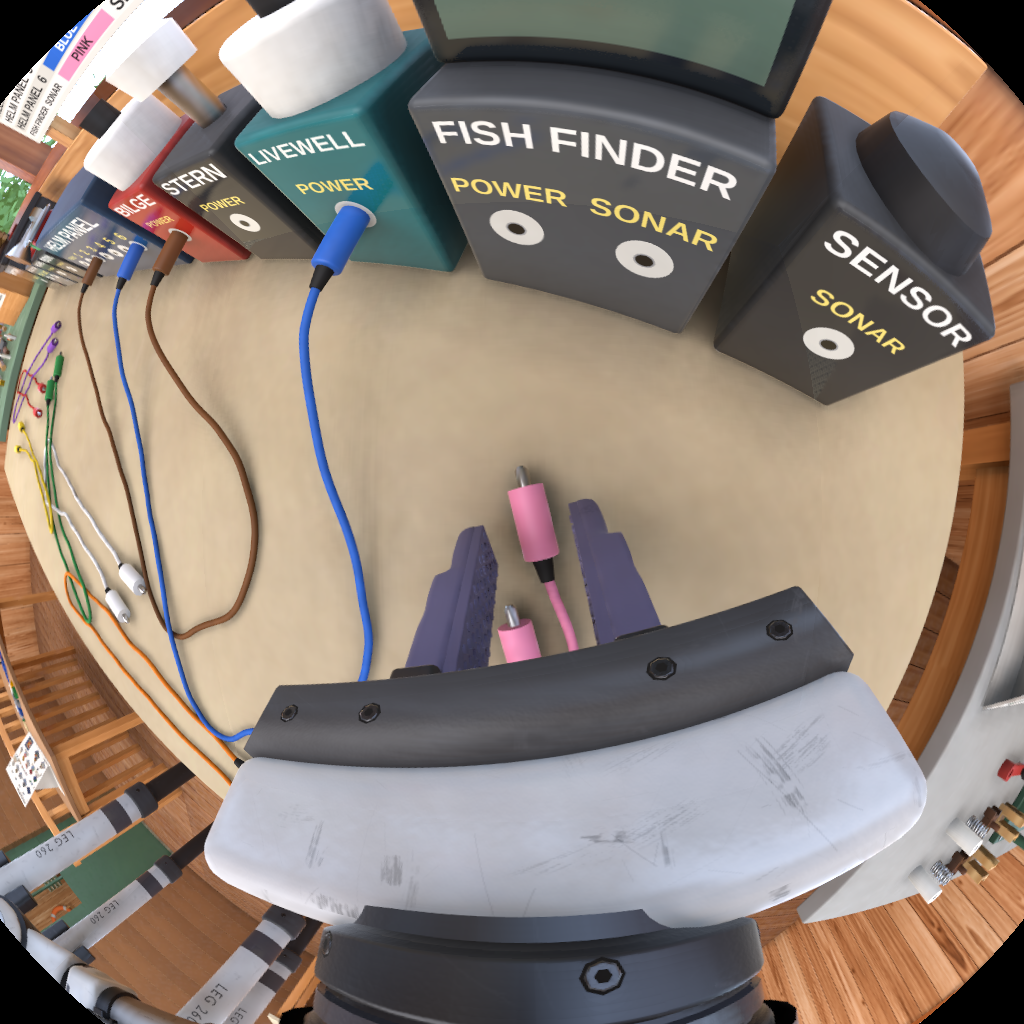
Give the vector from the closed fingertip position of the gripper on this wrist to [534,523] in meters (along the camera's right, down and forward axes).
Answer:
(0.001, -0.005, 0.003)

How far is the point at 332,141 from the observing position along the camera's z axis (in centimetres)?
8.0

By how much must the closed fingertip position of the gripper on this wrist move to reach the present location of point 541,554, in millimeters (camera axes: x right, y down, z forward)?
(4, 8, 3)

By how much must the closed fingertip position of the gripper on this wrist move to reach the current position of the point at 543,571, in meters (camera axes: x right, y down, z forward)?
(0.005, 0.015, 0.007)

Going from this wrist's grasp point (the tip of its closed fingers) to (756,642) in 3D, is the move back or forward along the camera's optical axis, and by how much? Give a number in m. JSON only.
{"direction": "back", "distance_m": 0.101}

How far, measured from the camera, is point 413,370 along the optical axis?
0.18 metres

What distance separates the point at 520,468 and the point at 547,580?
4.7cm

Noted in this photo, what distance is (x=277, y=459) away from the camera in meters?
0.19

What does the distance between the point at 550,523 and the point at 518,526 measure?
0.043ft

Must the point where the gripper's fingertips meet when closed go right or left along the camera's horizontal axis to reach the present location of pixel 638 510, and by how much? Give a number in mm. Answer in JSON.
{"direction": "right", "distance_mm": 47}

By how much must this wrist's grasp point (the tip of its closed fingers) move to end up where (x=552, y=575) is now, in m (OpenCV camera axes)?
(0.009, 0.017, 0.008)

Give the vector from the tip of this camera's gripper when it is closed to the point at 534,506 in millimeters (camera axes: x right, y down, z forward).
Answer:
(1, -11, 4)

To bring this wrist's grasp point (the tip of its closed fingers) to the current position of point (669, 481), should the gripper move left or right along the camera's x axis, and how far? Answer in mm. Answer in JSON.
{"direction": "right", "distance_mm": 61}

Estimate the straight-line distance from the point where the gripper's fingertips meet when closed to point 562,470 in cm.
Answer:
3.4

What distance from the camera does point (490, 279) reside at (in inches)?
6.62

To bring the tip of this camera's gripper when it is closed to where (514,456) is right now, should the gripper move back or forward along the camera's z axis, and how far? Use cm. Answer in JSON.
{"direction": "forward", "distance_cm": 1.9}

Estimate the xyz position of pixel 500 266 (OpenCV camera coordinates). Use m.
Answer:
(-0.005, -0.109, 0.152)

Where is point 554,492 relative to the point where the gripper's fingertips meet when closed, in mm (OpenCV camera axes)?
(11, -18, 17)

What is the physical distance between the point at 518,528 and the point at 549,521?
0.01 meters

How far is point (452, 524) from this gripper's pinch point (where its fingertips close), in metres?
0.04
